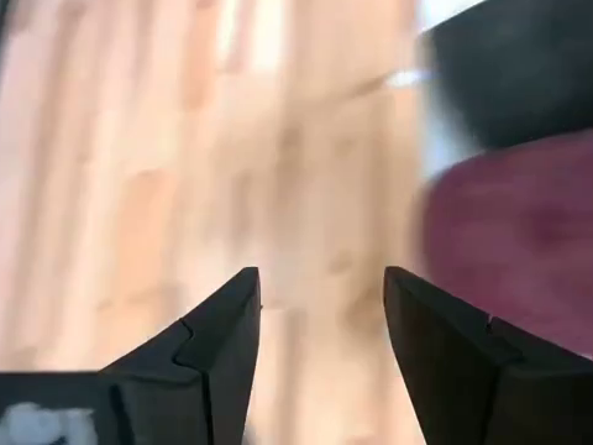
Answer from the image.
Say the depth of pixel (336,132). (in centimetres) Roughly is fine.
50 centimetres

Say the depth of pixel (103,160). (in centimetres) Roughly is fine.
48 centimetres

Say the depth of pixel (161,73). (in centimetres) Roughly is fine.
51 centimetres

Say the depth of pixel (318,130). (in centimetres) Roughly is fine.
50 centimetres

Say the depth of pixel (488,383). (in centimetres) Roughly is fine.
6 centimetres

